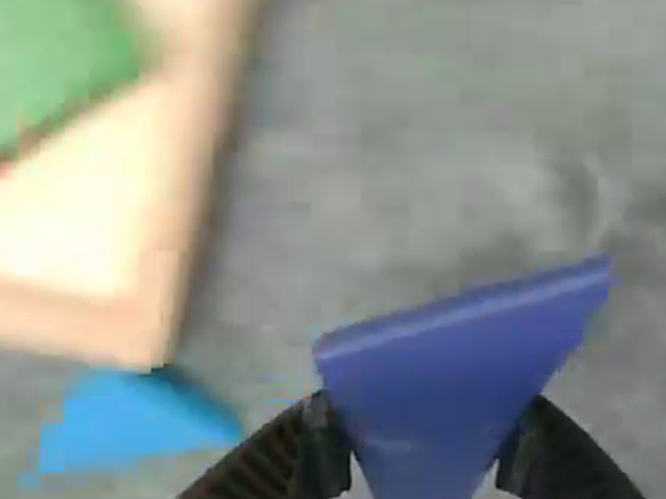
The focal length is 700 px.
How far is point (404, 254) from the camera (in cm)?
15.4
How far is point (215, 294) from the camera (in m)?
0.155
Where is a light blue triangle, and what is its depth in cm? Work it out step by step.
Position in the image: (125, 418)
Edge pixels: (41, 431), (220, 399)
Apparent size = sqrt((220 - 41)^2 + (431 - 399)^2) = 182 px
Physical size: about 4.0 cm
Distance = focal length * physical size / apparent size = 700 * 4.0 / 182 = 15.4 cm
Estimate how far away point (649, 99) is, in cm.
14.5
